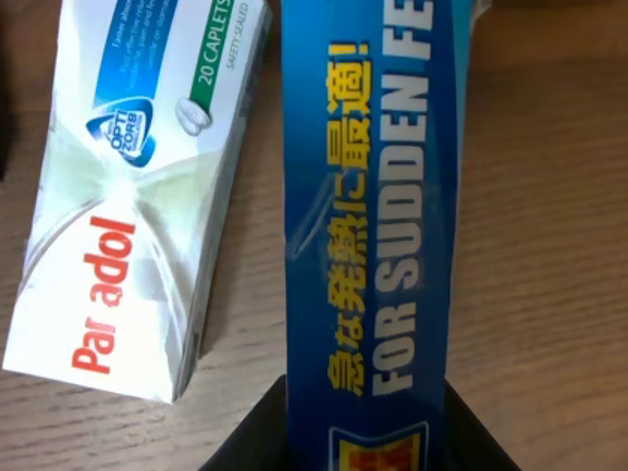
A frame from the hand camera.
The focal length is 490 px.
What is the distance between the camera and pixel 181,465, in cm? 18.5 centimetres
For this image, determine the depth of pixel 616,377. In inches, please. 6.7 inches
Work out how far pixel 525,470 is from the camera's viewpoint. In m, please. 0.178 metres
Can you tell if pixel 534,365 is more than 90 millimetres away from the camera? Yes
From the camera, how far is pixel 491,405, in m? 0.174 metres
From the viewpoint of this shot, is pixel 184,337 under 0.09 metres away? No
